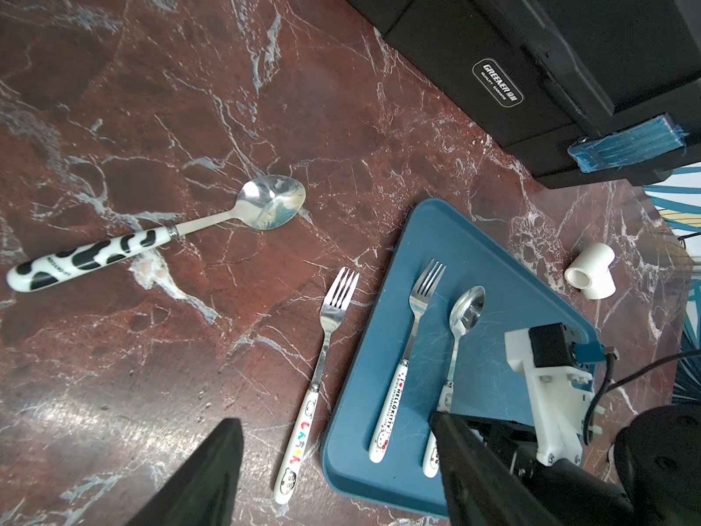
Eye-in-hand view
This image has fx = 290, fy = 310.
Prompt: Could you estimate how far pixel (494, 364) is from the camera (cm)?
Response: approx. 34.6 cm

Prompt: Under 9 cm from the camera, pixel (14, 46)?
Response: nope

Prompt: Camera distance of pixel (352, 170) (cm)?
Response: approx. 27.0 cm

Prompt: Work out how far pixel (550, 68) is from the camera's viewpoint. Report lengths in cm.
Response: approx. 24.3 cm

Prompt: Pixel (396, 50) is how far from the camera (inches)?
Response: approx. 11.5 in

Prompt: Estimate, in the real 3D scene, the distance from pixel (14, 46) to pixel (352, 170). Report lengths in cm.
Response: approx. 22.8 cm

